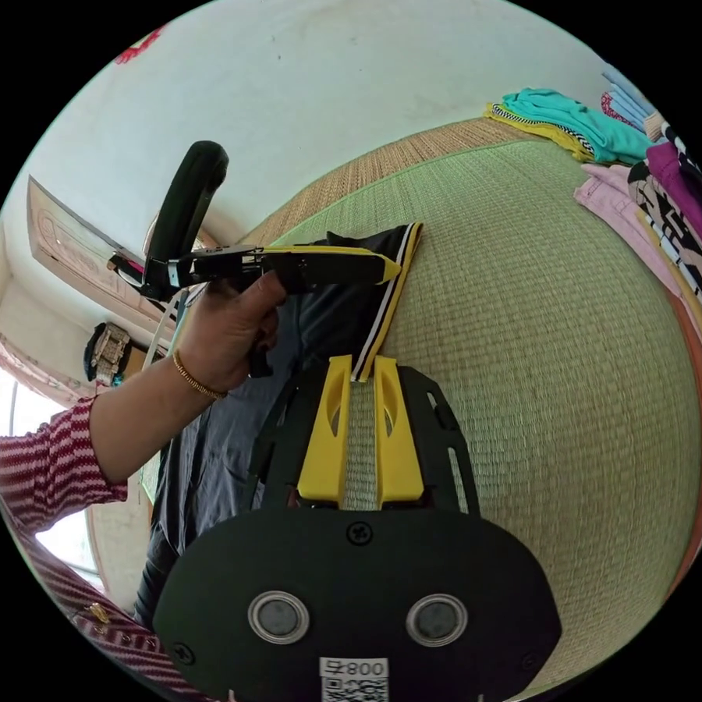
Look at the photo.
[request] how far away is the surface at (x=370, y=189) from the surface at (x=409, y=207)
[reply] 18.5 centimeters
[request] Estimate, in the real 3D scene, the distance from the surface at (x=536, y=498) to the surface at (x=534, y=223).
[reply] 30.1 centimeters
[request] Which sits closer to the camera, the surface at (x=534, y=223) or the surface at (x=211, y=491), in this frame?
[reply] the surface at (x=534, y=223)
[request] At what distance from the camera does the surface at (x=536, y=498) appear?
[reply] 10.3 centimeters
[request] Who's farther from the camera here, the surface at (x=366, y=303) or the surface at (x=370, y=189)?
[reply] the surface at (x=370, y=189)
